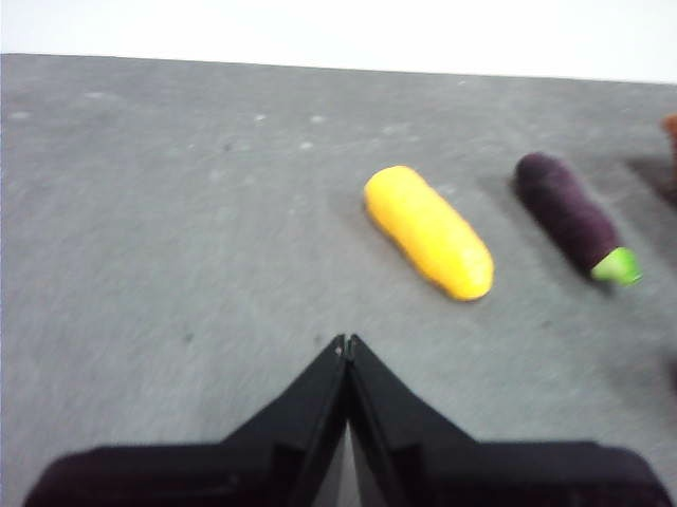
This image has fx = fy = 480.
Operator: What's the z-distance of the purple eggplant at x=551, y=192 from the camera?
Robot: Looking through the camera, the purple eggplant at x=551, y=192 is about 0.386 m away.
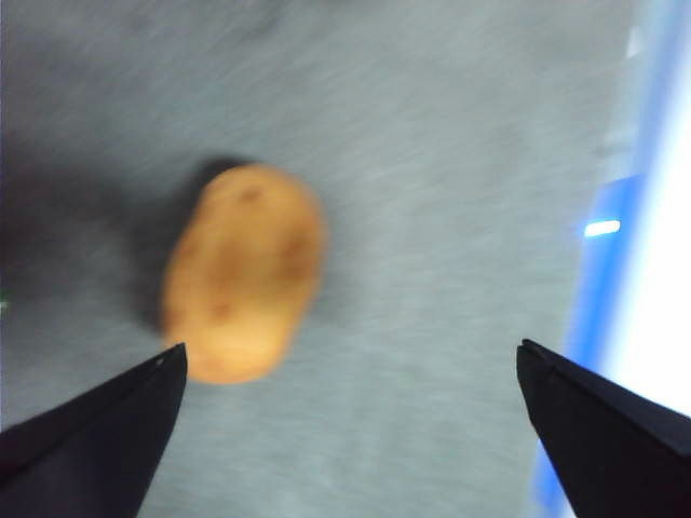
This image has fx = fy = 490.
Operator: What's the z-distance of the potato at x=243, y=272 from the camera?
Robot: Looking through the camera, the potato at x=243, y=272 is about 0.187 m away.
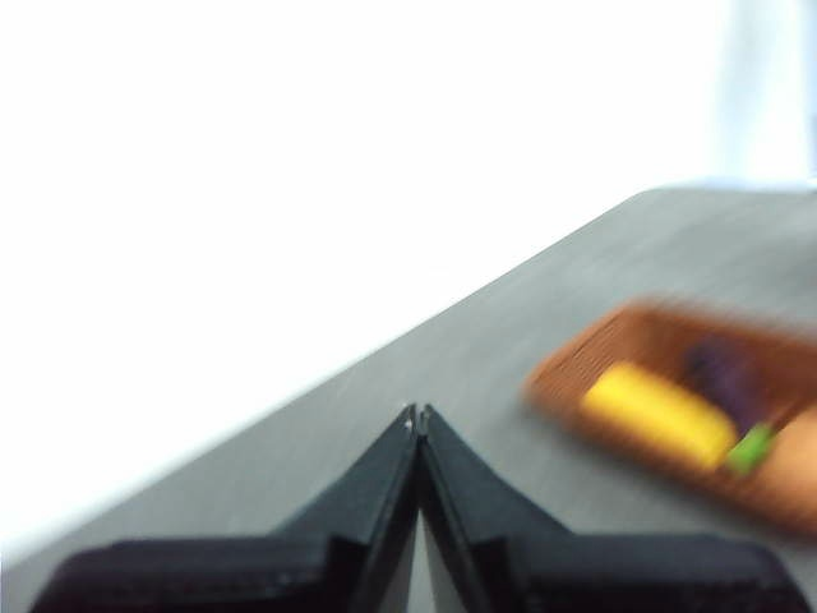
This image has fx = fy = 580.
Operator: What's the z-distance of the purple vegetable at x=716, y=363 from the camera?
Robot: Looking through the camera, the purple vegetable at x=716, y=363 is about 0.559 m away.
